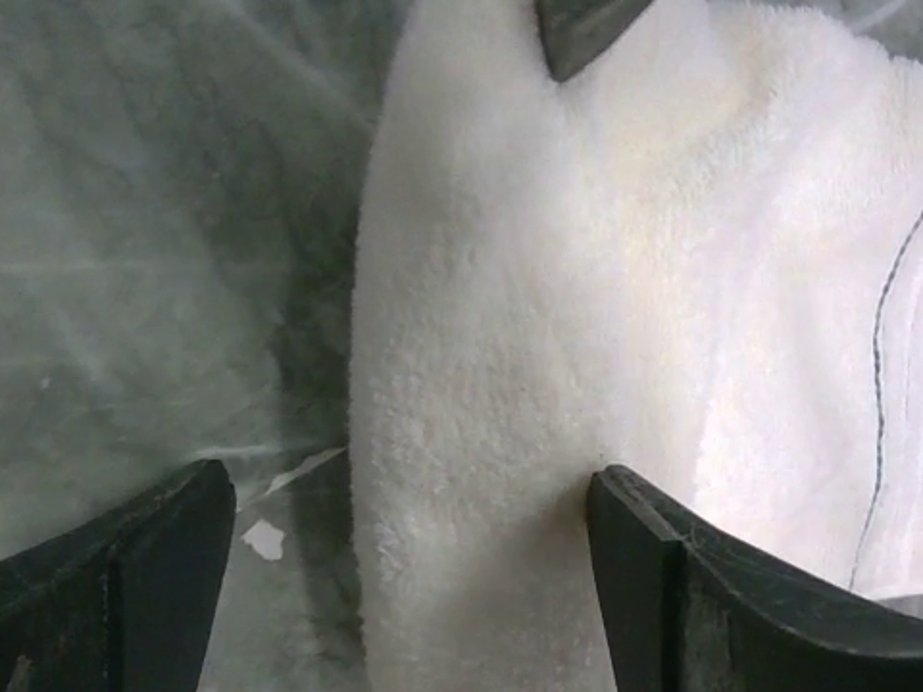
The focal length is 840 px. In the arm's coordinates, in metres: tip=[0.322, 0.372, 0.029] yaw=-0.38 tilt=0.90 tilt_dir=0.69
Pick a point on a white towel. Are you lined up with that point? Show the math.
White towel: at (675, 235)
Where the gripper would land if it went straight down: (406, 485)
Error right in the picture ≈ 0.059 m
Error up in the picture ≈ 0.045 m
Picture right, in the arm's axes = (cos(yaw), sin(yaw)) = (cos(-0.38), sin(-0.38)) = (0.929, -0.371)
Picture up, in the arm's axes = (-sin(yaw), cos(yaw)) = (0.371, 0.929)
Move = error right × picture right + error up × picture up = 0.059 × (0.929, -0.371) + 0.045 × (0.371, 0.929) = (0.072, 0.020) m
New position = tip + move = (0.322, 0.372) + (0.072, 0.020) = (0.394, 0.392) m
Distance to move = √(0.072² + 0.020²) = 0.075 m
Lined up (within 0.02 m)? 0.075 ≥ 0.02, so no
